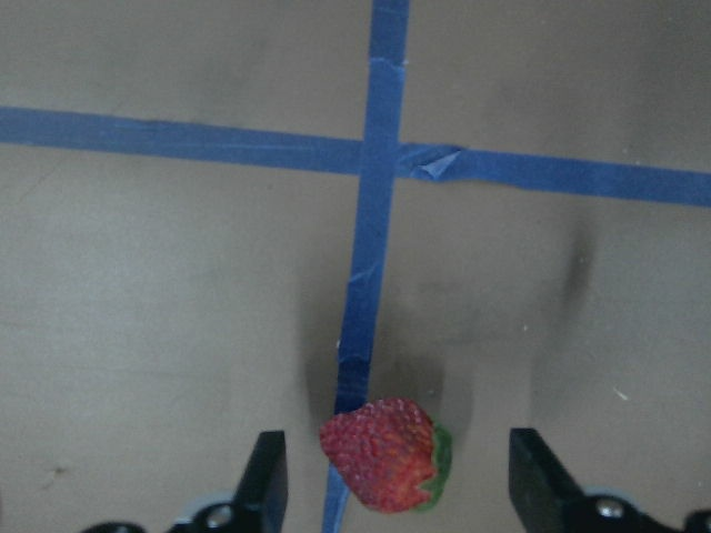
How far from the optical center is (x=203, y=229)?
0.153m

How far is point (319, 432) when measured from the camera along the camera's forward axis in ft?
0.558

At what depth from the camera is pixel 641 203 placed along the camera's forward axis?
156mm

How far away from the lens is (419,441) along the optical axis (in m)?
0.147

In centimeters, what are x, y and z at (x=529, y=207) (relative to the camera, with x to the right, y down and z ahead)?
(5.2, -1.8, 15.5)

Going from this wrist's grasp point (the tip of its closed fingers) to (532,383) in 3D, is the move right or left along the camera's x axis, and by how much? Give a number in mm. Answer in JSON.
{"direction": "right", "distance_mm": 45}

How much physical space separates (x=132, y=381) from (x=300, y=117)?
0.320 feet

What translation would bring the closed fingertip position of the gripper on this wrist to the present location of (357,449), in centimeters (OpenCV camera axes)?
(-1.2, -0.5, -1.1)

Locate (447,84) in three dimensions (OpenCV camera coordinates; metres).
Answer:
(0.025, -0.052, 0.146)

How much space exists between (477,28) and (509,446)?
12.4 centimetres

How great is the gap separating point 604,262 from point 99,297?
0.509 feet

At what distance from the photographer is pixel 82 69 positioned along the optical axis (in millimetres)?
141

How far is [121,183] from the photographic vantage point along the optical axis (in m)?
0.149

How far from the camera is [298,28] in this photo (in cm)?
14.1

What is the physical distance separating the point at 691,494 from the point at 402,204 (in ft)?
0.481

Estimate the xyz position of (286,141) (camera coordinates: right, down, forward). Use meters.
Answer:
(-0.020, -0.036, 0.148)

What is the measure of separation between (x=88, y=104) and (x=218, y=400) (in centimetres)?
9.6

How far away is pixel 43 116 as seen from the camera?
14.4cm

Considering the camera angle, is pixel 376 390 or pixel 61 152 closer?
pixel 61 152

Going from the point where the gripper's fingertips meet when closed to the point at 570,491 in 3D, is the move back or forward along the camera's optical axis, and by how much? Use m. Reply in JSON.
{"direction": "back", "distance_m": 0.044}

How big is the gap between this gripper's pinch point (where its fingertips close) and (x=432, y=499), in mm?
18

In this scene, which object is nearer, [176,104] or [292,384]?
[176,104]

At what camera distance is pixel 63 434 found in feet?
0.546

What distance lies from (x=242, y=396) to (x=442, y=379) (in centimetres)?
6.5
